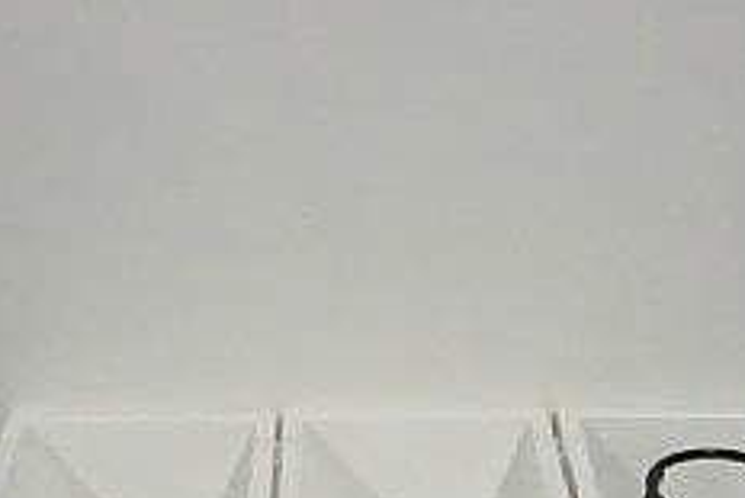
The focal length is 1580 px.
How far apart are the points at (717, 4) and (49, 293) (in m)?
0.39
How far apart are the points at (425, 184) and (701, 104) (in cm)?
15.4
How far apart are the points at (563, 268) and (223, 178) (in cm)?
19.5
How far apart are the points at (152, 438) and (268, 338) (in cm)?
8.8
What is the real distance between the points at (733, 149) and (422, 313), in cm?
19.3
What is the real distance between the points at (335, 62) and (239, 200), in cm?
9.2
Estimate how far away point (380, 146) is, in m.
0.85
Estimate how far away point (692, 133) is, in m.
0.85
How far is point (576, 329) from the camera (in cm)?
89.7
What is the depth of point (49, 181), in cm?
85.0
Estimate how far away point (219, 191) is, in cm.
86.0
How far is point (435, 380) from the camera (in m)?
0.91
